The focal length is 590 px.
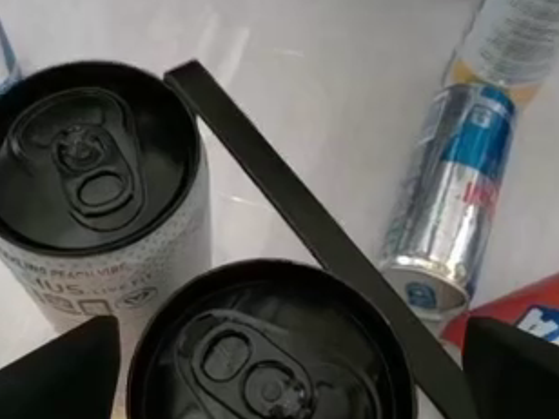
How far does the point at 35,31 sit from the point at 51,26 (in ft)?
0.041

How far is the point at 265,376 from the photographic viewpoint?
0.110 m

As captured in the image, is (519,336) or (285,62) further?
(285,62)

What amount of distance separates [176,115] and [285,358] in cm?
6.6

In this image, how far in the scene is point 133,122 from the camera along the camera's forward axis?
141 millimetres

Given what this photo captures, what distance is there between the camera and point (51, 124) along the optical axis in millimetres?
138

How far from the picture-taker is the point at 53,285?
0.130m

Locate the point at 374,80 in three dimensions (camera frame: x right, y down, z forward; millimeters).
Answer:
(66, -90, 423)

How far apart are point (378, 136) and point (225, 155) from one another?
103 millimetres

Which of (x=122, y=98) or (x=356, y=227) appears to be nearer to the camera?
(x=122, y=98)

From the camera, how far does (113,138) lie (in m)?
0.138

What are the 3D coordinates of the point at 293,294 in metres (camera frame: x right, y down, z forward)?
(0.003, 0.018, 0.120)

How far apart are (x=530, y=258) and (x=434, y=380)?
9.96 inches

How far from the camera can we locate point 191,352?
0.365 ft

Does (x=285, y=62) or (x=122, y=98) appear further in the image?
(x=285, y=62)

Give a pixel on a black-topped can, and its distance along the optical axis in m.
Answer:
(271, 387), 0.109 m

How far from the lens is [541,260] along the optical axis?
1.183 ft

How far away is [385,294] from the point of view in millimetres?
144
